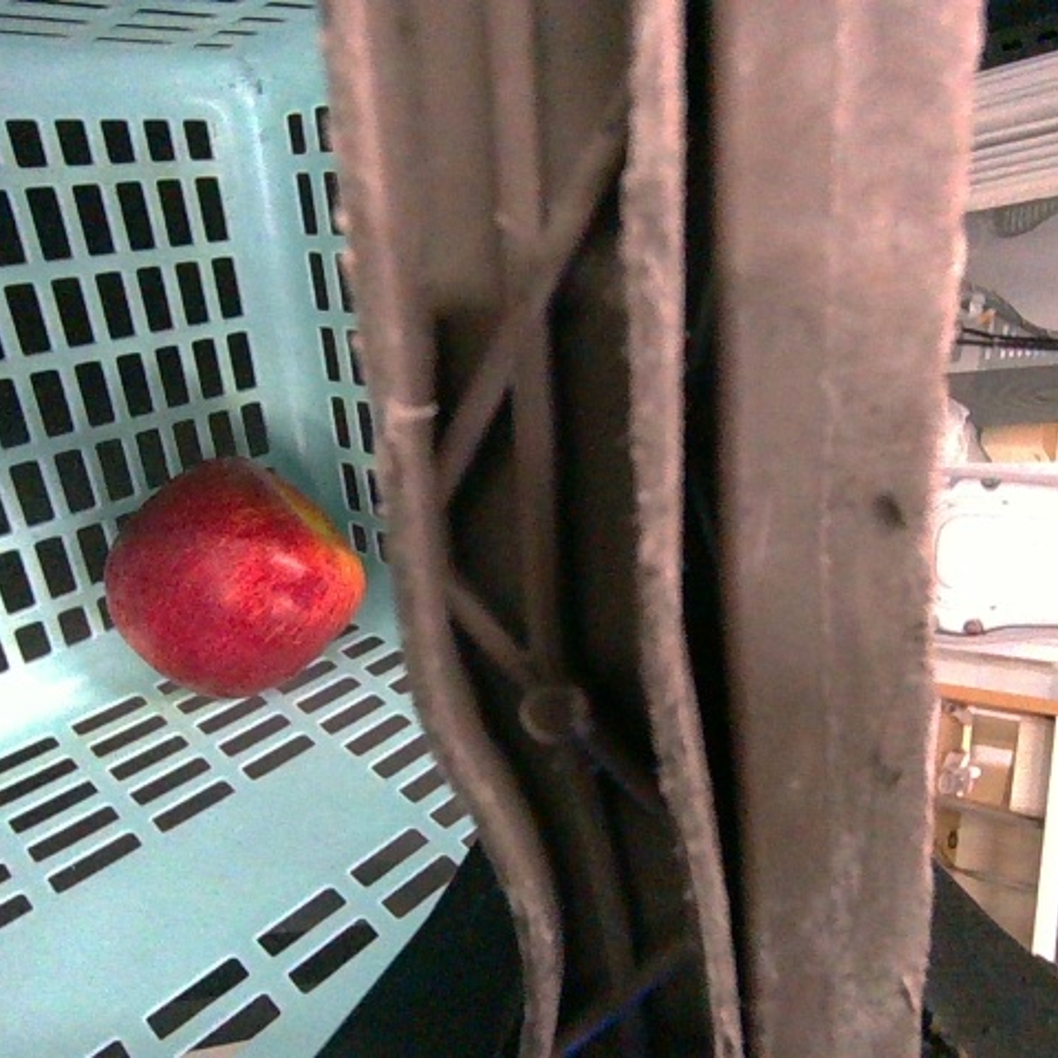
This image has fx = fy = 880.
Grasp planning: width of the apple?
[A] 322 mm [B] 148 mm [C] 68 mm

C

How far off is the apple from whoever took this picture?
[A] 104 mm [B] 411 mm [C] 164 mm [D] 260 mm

D

